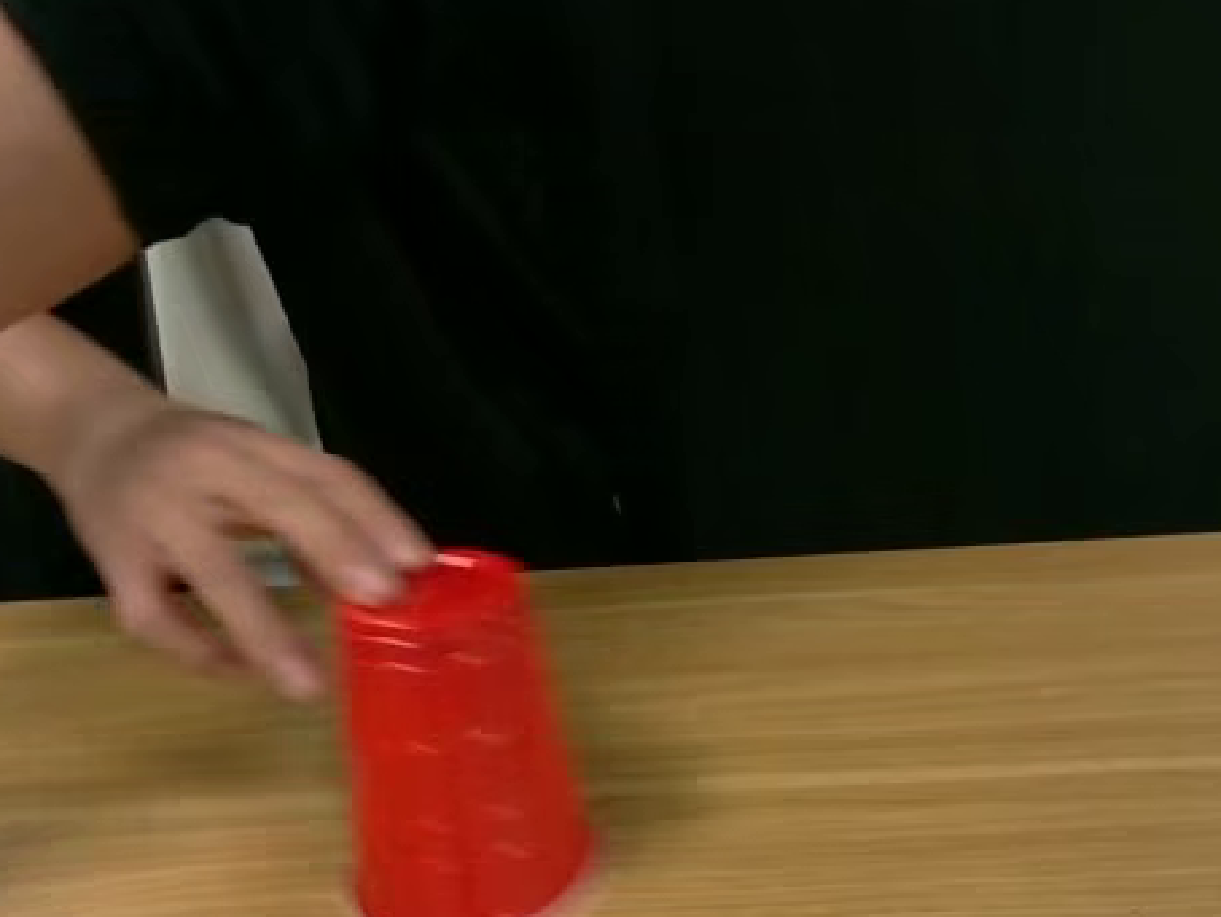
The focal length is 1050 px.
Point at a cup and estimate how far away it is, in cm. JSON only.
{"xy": [469, 818], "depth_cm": 34.2}
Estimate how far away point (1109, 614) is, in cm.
52.6
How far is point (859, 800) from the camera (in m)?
0.406
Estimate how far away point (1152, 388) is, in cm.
74.9
